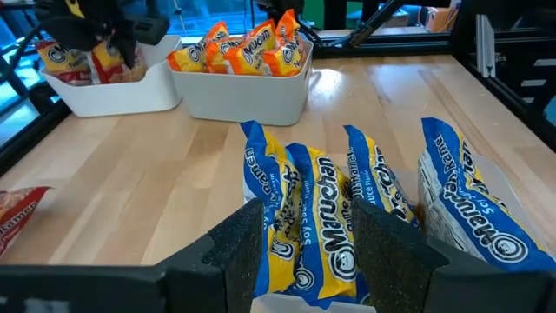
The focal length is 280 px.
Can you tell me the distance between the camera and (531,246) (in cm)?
14.0

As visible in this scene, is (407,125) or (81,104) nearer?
(407,125)

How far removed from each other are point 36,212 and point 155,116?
0.206m

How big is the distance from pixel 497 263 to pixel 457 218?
0.104 ft

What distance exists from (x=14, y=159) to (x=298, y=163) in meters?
0.413

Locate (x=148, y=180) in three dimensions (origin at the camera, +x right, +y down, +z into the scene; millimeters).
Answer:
(-163, 26, 348)

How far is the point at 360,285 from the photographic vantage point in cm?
16.3

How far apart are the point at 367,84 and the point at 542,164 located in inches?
10.54

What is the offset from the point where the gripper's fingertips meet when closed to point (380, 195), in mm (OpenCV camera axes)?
(56, 5, 76)

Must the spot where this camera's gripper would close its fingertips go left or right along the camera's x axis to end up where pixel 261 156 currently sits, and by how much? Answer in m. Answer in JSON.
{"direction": "left", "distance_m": 0.024}

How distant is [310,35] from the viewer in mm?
581

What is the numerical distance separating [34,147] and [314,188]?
0.444m

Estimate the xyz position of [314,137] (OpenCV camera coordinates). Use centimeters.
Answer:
(4.8, -3.0, 39.5)

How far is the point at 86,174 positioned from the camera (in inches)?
14.26

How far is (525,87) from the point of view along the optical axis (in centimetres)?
60.2

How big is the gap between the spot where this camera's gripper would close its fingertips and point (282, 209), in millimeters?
75

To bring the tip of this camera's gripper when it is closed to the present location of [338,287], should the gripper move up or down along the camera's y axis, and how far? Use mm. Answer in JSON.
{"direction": "down", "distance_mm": 53}

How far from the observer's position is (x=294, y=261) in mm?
176

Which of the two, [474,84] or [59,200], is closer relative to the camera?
[59,200]

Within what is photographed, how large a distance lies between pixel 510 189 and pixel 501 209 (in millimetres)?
58

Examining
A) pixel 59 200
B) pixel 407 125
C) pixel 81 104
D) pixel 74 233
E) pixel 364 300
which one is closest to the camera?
pixel 364 300

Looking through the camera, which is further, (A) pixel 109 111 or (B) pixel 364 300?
(A) pixel 109 111

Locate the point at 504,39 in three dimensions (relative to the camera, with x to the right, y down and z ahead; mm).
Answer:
(450, -240, 559)

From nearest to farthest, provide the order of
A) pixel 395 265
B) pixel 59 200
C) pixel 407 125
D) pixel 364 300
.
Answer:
pixel 395 265, pixel 364 300, pixel 59 200, pixel 407 125

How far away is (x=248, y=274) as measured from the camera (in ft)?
0.261

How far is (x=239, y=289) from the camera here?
0.071 meters

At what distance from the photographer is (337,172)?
219 mm
